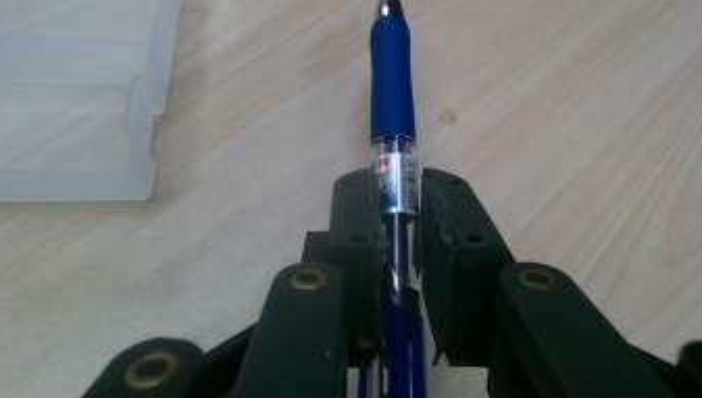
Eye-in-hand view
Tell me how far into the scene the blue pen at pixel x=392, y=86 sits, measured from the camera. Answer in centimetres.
About 11.3 cm
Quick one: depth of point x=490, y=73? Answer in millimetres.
About 165 mm
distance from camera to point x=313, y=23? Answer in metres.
About 0.164 m
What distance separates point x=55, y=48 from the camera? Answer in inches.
About 5.8 in
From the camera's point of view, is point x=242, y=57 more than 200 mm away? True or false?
False
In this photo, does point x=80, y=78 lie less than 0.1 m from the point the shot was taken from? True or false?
False
